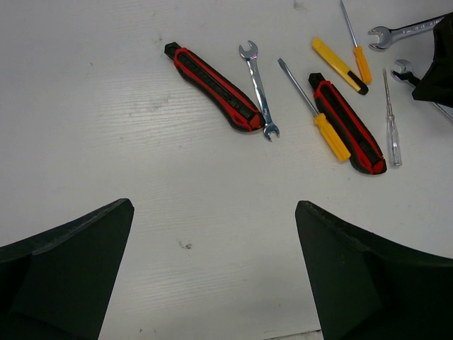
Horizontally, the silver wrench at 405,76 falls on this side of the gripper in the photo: right
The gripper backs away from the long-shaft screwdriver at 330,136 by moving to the left.
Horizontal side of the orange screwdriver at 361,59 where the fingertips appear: left
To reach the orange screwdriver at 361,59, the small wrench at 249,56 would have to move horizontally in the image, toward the right.
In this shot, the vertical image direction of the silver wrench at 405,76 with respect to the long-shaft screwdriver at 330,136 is up.
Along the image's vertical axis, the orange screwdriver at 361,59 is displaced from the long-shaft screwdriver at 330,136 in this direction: up.
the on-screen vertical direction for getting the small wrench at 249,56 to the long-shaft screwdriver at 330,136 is down
